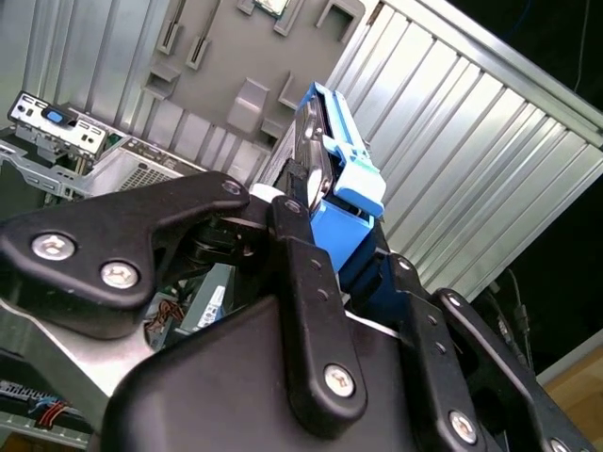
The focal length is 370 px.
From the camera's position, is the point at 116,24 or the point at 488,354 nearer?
the point at 488,354

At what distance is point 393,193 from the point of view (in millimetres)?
567

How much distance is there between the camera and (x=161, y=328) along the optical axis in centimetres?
63.4

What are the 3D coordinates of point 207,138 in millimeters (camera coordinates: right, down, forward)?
(-130, -120, 526)

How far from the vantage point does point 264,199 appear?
0.120 meters

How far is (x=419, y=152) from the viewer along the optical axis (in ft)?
1.753

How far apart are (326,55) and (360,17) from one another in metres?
0.057

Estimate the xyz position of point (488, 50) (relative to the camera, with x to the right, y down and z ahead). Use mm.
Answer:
(238, -219, 466)

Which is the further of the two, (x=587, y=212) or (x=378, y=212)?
(x=587, y=212)

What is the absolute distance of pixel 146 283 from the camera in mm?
67

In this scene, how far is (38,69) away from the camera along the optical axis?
18.69 inches

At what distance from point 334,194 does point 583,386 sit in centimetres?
119.3

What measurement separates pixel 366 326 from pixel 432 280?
603mm

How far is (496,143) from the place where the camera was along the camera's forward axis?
527 mm

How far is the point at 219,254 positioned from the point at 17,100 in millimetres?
397

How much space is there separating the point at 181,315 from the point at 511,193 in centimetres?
56.0

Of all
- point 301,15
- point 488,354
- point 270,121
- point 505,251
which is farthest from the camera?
point 505,251

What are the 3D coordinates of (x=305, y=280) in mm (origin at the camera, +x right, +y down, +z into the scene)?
(1, 12, 83)

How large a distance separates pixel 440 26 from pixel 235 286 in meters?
0.472

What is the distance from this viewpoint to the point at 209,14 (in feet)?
1.433

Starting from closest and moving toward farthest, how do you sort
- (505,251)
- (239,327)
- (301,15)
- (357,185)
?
1. (239,327)
2. (357,185)
3. (301,15)
4. (505,251)

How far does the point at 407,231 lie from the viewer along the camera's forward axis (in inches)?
23.64

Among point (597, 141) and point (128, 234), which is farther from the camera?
point (597, 141)
